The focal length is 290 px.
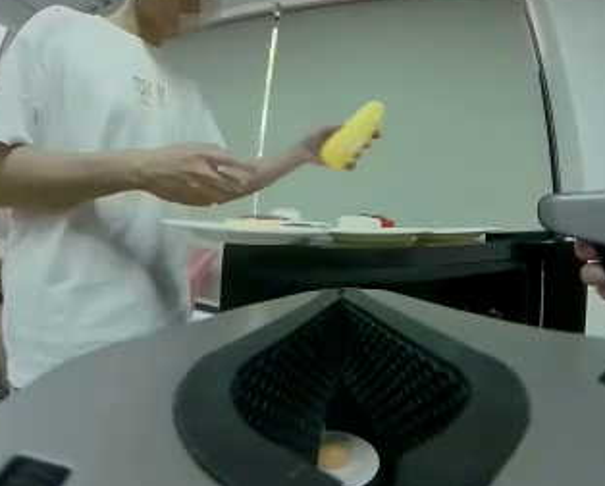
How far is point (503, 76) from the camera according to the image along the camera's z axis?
1213 mm

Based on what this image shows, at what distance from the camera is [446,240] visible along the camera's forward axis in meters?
0.277

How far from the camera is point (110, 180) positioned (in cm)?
31.3

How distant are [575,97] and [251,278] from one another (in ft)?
5.632

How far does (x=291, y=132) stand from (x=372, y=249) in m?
1.551

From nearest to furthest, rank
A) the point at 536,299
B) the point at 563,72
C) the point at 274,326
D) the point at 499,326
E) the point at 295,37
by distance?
the point at 499,326
the point at 274,326
the point at 536,299
the point at 563,72
the point at 295,37

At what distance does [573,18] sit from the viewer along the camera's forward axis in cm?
85.7

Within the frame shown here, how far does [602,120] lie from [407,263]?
1.642 meters

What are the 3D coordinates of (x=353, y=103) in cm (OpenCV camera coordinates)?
(28.7, -79.2, 151.1)

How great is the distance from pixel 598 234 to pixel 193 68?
2.383m

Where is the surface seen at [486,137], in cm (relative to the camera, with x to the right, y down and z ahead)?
(99.0, -51.7, 130.1)

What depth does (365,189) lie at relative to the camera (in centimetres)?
154.5

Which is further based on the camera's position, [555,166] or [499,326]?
[555,166]

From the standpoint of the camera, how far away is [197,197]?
38.0 centimetres

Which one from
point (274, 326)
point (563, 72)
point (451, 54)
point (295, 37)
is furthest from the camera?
point (295, 37)

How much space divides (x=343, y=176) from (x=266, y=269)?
1.417m

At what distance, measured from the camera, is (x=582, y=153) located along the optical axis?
99.4cm

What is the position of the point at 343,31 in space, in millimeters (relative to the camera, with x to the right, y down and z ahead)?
(238, -1302, 1478)

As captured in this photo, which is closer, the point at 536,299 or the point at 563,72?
the point at 536,299

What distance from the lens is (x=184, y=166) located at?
34.9cm

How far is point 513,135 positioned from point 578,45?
65.0 centimetres

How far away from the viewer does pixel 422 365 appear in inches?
2.83

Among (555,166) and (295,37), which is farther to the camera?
(295,37)
